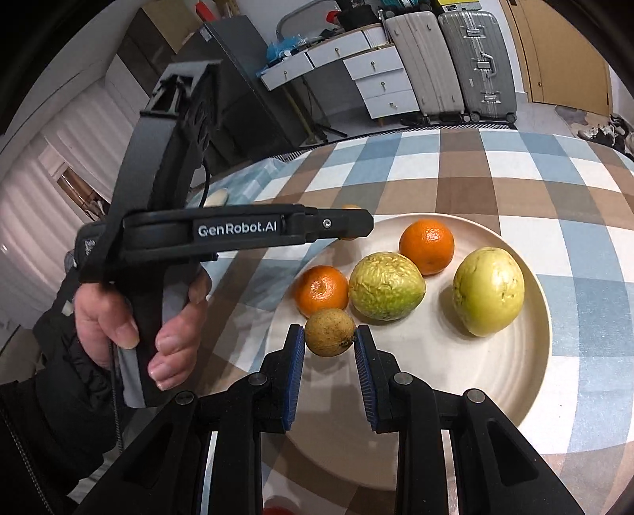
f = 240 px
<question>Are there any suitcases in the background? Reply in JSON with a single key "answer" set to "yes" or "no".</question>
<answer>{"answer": "yes"}</answer>
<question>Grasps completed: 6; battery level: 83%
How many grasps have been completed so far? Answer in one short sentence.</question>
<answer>6 grasps have been completed.</answer>
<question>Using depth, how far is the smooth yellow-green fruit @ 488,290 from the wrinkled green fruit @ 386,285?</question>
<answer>2.4 in.</answer>
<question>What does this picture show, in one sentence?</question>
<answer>A hand-held gripper holds a small round brown item over a plate of fruit on a checked tablecloth, with furniture and suitcases in the background.</answer>
